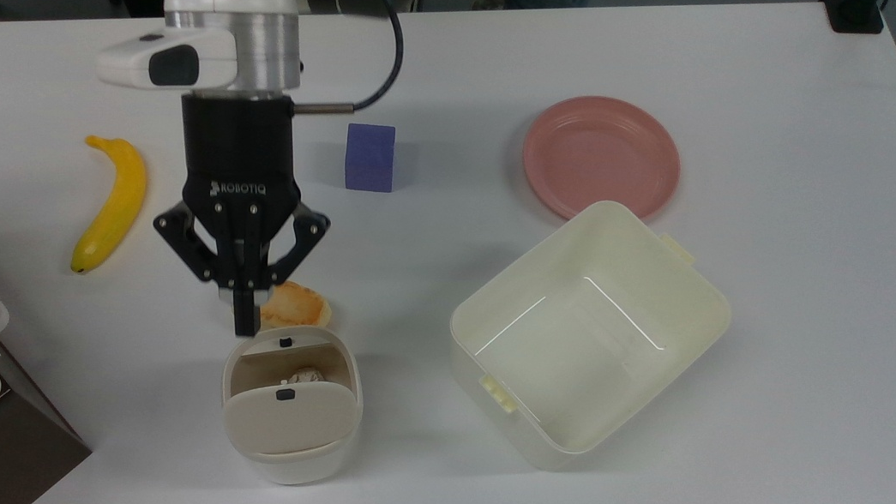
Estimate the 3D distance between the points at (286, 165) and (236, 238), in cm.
6.6
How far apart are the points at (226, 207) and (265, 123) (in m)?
0.070
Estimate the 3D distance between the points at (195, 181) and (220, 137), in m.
0.052
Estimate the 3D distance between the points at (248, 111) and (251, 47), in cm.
4.0
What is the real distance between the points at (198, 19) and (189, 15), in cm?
0.7
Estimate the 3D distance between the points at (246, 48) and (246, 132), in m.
0.053
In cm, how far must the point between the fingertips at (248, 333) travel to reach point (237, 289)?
3.8
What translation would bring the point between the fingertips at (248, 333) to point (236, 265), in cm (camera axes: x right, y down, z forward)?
-0.3, -5.1, -2.9
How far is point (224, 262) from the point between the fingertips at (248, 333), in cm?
6.2
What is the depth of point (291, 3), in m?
0.499
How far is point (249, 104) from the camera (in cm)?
55.7
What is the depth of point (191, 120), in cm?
51.0
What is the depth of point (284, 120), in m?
0.522
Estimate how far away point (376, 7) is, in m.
0.570
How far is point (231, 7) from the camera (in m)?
0.473
